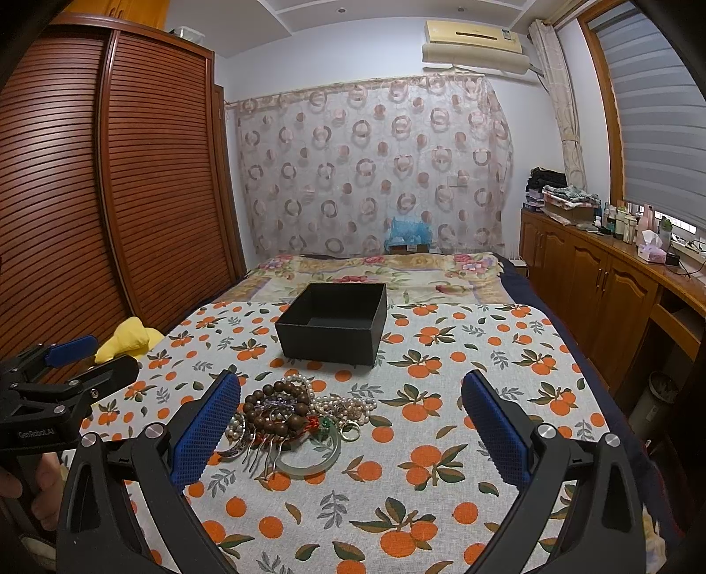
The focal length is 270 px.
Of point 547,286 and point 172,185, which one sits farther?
point 547,286

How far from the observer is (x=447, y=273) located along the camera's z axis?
1336mm

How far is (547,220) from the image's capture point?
1492mm

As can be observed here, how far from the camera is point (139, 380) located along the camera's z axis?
0.328m

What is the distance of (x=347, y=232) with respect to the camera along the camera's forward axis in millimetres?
2253

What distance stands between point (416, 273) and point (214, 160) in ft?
4.112

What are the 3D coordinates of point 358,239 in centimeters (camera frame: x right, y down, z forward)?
(6.3, -49.9, 226.8)

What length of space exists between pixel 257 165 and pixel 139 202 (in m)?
1.549

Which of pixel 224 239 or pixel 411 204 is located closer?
pixel 224 239

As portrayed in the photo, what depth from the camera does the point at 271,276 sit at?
142.6 cm

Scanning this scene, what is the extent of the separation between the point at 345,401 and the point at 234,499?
158mm

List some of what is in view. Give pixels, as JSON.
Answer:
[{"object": "pale green bangle", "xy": [309, 455]}, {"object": "wooden wardrobe", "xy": [88, 198]}]

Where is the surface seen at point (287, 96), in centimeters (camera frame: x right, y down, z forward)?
(-55.1, -172.7, 180.8)

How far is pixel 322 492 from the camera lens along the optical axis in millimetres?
190

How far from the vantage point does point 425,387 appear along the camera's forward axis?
29.3 cm

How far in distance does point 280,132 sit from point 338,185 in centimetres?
70.5

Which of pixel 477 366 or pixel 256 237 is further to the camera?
pixel 256 237

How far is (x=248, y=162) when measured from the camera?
2.094 metres
